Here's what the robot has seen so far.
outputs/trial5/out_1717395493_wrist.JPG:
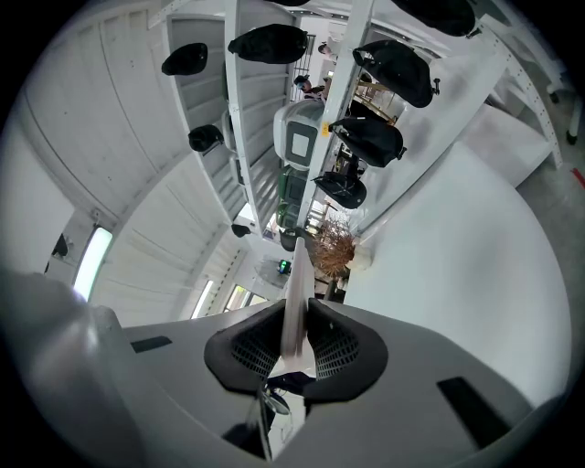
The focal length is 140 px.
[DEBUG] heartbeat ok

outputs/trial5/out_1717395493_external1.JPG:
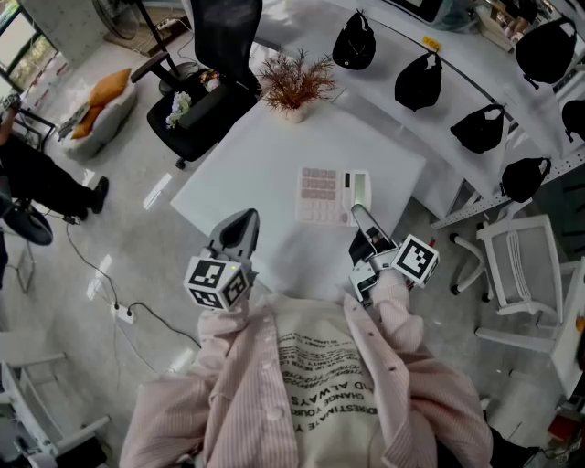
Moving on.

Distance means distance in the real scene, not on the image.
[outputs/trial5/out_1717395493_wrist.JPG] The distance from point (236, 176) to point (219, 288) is 4.3 metres.
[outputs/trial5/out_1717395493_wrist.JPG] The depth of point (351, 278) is 0.6 metres.
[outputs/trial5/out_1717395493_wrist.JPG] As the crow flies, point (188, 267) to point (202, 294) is 0.7 metres.
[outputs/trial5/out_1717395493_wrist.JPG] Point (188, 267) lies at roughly 2.4 metres from the camera.
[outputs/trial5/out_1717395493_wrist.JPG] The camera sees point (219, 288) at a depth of 4.1 metres.
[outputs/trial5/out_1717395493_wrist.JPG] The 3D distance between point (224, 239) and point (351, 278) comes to 3.6 metres.
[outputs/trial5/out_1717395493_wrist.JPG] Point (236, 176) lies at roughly 1.1 metres from the camera.
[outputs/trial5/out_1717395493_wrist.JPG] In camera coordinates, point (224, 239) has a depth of 3.4 metres.
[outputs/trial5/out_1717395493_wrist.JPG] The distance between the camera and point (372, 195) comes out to 0.8 metres.
